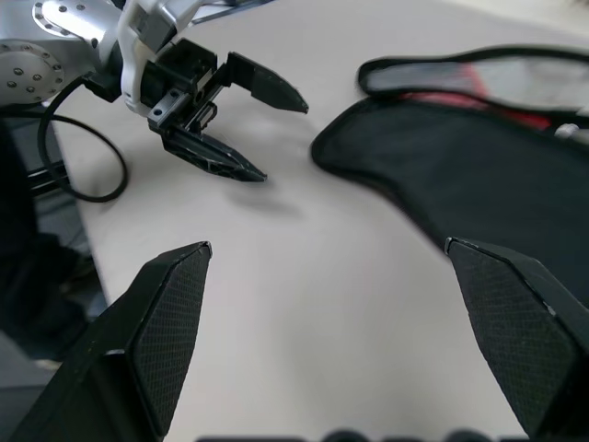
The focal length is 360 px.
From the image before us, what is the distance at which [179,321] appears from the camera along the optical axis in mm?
78

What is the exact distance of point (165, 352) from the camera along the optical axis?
70mm

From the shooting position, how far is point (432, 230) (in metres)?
0.254

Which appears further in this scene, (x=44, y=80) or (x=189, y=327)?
(x=44, y=80)

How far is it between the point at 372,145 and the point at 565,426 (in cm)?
27.9

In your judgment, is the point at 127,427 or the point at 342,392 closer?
the point at 127,427

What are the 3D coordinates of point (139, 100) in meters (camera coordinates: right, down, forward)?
(-0.116, -0.092, 0.277)

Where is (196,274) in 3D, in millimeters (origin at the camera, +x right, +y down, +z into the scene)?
(-24, 14, 93)

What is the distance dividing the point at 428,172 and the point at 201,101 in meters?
0.191

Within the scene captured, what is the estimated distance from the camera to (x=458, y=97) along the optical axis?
0.357m

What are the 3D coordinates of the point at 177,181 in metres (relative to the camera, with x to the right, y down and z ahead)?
(-0.098, -0.033, 0.314)

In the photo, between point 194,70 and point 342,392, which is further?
point 194,70

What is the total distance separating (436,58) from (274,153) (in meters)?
0.244

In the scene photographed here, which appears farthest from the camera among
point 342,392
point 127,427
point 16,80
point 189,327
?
point 16,80

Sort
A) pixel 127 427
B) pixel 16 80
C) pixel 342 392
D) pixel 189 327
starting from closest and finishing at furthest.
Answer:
pixel 127 427 → pixel 189 327 → pixel 342 392 → pixel 16 80

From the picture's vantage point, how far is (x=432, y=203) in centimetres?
26.9

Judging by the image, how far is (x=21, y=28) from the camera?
0.252 meters

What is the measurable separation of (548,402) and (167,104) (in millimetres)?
268

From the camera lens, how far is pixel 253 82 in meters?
0.308

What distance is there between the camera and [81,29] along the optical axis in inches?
10.24

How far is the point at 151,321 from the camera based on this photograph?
0.065m

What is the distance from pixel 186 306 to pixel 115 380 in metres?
0.025

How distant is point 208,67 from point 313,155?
111 mm
